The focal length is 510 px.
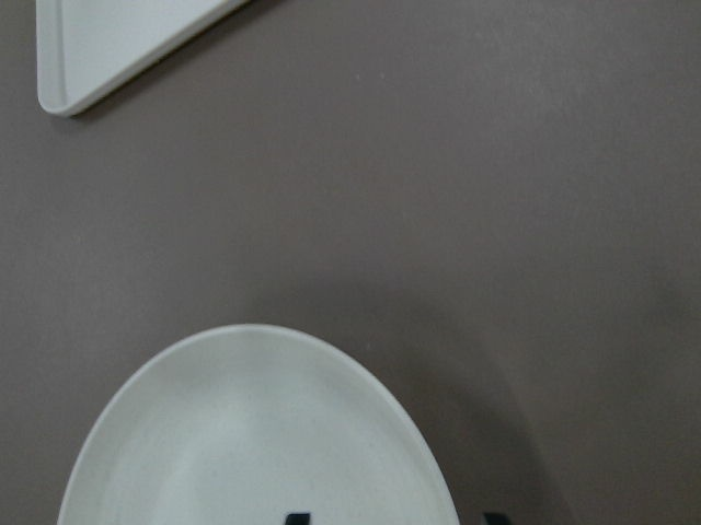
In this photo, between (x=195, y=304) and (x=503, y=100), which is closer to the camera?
(x=503, y=100)

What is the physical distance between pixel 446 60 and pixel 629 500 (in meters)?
0.209

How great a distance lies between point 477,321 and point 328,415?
0.078 metres

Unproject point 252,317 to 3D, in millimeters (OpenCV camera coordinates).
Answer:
(-52, 29, 263)

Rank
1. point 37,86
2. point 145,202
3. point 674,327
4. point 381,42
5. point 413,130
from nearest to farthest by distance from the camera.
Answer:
point 674,327, point 413,130, point 381,42, point 145,202, point 37,86

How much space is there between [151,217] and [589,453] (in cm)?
26.6

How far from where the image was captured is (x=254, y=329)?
23.5 centimetres

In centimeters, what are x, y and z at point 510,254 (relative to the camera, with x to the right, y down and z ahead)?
(6.8, -0.3, 21.8)

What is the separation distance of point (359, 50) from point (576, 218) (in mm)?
152

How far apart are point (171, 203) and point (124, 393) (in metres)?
0.116

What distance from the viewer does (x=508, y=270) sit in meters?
0.216

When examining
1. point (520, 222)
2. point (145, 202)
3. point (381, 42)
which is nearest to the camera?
point (520, 222)

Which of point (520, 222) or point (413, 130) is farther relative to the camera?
point (413, 130)

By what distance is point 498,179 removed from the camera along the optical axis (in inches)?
9.02

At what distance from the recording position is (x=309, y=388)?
23.2 centimetres

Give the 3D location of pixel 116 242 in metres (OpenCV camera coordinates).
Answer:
(-0.149, -0.012, 0.320)

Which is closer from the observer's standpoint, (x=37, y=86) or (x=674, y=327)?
(x=674, y=327)

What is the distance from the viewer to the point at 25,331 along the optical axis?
0.333m

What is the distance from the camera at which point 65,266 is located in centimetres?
33.4

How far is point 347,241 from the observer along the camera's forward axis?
0.252 meters

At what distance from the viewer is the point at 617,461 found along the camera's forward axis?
7.16 inches

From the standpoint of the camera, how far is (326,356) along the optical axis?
0.216m

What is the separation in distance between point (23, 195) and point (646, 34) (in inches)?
16.07
